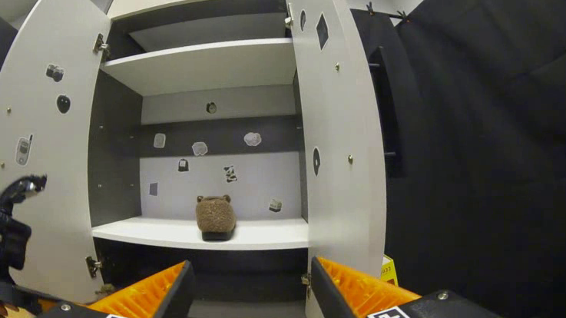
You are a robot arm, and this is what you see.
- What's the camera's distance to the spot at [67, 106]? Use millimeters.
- 351 millimeters
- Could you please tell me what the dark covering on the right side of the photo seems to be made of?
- It seems to be made of black fabric.
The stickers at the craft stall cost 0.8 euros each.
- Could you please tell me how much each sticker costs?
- 0.8 euros
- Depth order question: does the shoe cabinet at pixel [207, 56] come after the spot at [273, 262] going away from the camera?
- No
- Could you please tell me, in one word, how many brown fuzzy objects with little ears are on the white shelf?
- One
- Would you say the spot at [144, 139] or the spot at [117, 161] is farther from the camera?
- The spot at [144, 139]
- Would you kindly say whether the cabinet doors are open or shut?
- They are open.
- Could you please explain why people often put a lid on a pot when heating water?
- A lid keeps the heat in, so the water boils sooner.
